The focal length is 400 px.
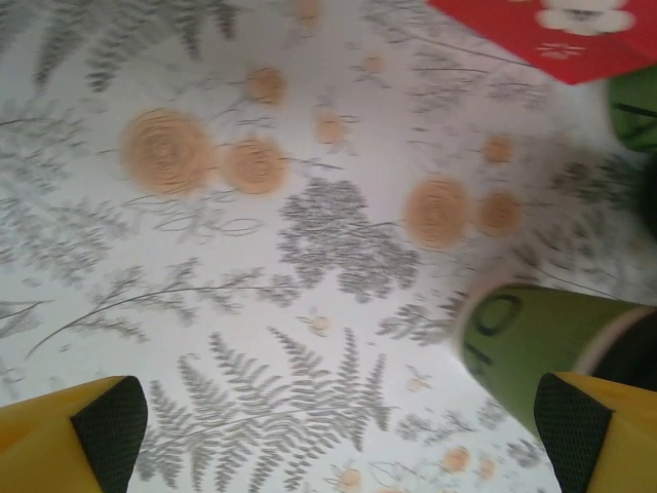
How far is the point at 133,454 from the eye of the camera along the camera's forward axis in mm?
91

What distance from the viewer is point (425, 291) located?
237 millimetres

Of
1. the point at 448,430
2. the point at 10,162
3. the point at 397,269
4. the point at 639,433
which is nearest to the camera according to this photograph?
the point at 639,433

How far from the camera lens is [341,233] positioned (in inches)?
8.57

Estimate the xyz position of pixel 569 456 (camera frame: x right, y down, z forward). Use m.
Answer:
(0.049, 0.043, 0.082)

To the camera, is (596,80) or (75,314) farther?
(596,80)

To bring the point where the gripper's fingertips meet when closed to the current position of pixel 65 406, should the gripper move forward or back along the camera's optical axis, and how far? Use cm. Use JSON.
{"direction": "back", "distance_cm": 1.8}

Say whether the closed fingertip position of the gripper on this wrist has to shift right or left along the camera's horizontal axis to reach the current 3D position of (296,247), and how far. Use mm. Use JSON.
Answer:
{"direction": "left", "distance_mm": 21}

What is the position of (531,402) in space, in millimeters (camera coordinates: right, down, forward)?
(88, 68, 175)

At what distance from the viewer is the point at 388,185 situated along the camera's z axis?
22.2 cm

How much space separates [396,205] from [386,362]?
0.092 meters

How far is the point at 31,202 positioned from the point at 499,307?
0.769 ft

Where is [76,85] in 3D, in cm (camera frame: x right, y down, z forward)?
(-11.3, -7.1, 17.4)

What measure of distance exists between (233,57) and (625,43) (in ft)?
0.614

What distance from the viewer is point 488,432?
0.871ft

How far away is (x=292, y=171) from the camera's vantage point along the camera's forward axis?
0.206m

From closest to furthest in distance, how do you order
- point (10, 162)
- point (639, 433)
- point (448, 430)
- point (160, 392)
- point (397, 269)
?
1. point (639, 433)
2. point (10, 162)
3. point (160, 392)
4. point (397, 269)
5. point (448, 430)

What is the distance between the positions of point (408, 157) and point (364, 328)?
99 mm

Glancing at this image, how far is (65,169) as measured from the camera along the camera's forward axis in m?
0.177

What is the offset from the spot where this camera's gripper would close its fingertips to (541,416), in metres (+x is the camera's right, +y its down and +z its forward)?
(0.047, 0.005, -0.001)

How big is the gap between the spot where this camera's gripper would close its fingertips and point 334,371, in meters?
0.139

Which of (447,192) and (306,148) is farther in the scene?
(447,192)

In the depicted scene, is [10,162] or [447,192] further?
[447,192]

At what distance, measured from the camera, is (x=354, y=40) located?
20.6cm

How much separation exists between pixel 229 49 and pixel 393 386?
0.204 meters

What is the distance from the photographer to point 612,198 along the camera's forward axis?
26.9cm

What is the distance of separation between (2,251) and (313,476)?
0.198 metres
